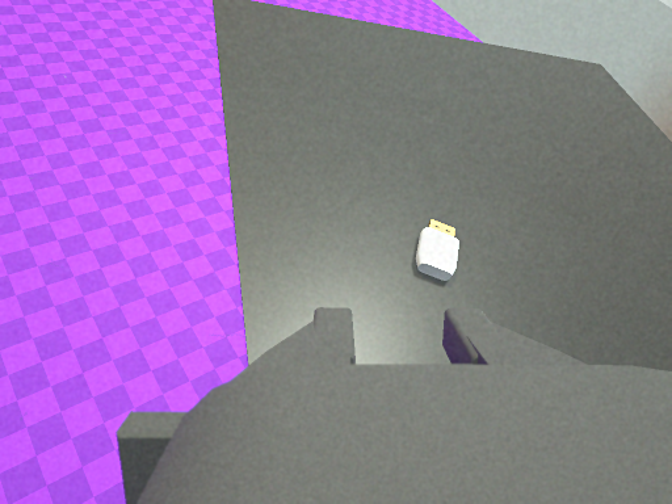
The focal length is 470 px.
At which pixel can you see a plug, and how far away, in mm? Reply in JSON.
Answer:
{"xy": [437, 251], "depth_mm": 235}

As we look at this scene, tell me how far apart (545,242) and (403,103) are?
0.134 meters

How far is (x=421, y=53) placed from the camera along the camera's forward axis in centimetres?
38.4

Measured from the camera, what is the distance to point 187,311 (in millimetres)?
189

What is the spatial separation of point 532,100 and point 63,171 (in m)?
0.343

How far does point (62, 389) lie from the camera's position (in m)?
0.159

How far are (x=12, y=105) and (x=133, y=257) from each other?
109mm

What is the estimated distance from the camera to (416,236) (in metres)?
0.250

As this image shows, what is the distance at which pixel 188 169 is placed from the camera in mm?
236

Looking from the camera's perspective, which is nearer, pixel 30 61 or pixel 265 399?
pixel 265 399

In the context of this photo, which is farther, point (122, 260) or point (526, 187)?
point (526, 187)

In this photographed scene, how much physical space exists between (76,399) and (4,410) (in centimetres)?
2.0

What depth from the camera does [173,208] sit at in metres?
0.219

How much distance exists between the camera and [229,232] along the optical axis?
0.719 ft

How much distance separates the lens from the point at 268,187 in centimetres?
24.3

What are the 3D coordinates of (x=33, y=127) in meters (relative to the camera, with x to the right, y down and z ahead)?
(-0.145, -0.059, 0.226)

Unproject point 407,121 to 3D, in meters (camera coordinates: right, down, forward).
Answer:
(0.048, -0.087, 0.316)

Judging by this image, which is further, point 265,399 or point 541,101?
point 541,101
